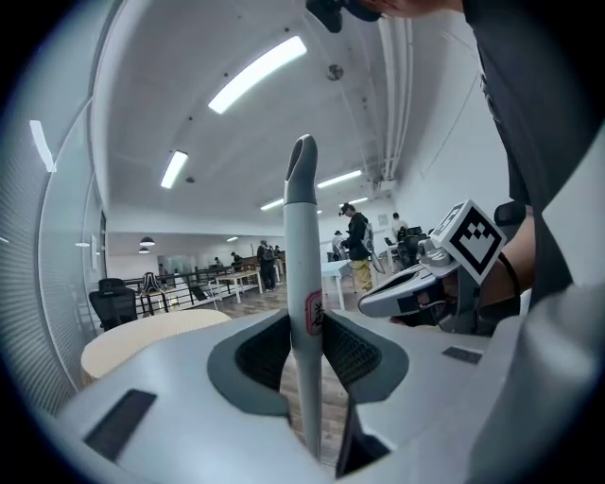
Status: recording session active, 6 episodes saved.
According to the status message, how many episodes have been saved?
6 episodes
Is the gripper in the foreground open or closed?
The gripper is closed around an object.
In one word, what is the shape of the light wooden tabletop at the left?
Round
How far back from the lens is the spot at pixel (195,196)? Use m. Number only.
3.55
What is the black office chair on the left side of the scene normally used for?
It is normally used for sitting.
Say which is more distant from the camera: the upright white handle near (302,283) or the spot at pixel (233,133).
spot at pixel (233,133)
